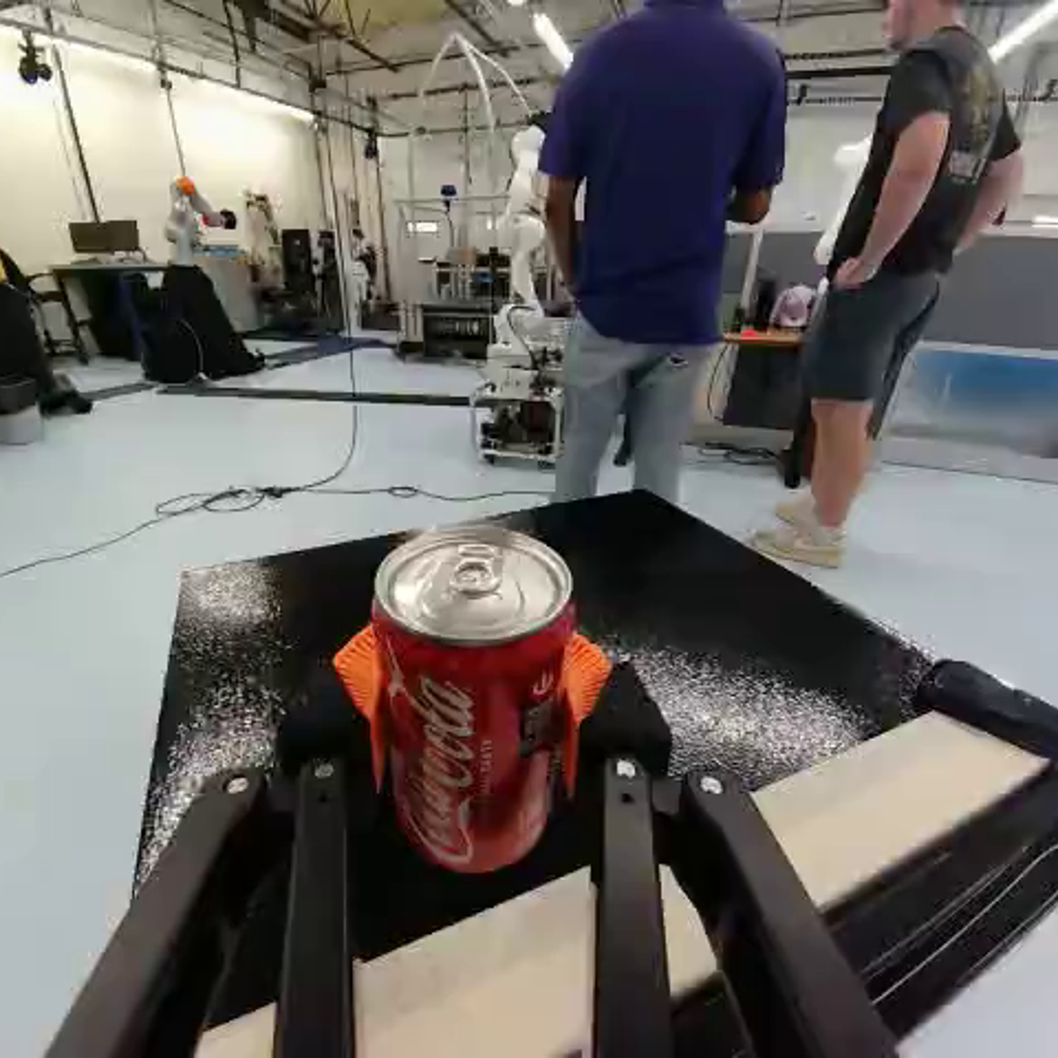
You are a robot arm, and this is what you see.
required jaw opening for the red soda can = 4.9 cm.
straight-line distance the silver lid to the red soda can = 5.1 cm.
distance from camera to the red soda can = 15.2 cm.
